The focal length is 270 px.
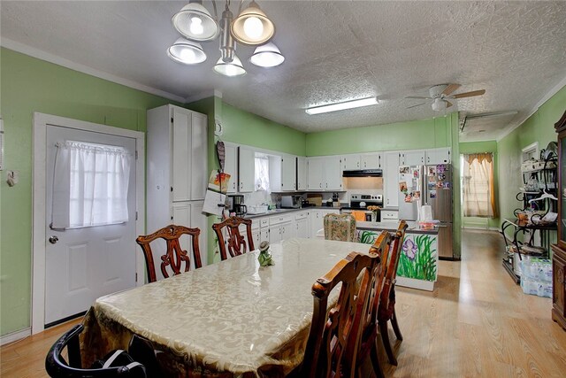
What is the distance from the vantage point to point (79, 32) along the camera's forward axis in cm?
230

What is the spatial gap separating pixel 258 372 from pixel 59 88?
327 cm

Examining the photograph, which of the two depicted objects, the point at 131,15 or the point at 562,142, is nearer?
the point at 131,15

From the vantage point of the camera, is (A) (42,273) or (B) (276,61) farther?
(A) (42,273)

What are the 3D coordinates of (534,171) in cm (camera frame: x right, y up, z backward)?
(371, 26, -403)

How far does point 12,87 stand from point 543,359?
4.93 metres

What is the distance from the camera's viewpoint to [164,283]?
157cm

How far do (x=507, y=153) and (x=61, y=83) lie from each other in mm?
8625

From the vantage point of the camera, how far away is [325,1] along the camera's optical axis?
193cm

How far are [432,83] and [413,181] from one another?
193cm

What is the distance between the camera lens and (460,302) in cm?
314

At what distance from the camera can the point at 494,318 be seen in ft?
9.02

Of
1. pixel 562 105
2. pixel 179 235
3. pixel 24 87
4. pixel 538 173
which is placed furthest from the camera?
pixel 538 173

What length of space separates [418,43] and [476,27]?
0.43m

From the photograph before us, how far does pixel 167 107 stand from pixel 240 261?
89.2 inches

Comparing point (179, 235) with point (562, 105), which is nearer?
point (179, 235)

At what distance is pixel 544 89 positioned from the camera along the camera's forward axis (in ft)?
12.1

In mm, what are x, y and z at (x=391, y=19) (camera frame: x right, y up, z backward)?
(847, 1328, -2137)

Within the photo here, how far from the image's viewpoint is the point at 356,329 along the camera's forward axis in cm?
121

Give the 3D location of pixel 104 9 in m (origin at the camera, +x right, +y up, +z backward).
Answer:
(-1.32, 1.32, -2.02)

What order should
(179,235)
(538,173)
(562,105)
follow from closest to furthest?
(179,235)
(562,105)
(538,173)

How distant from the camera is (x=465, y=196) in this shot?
8.01 metres

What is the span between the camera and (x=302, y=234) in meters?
5.73
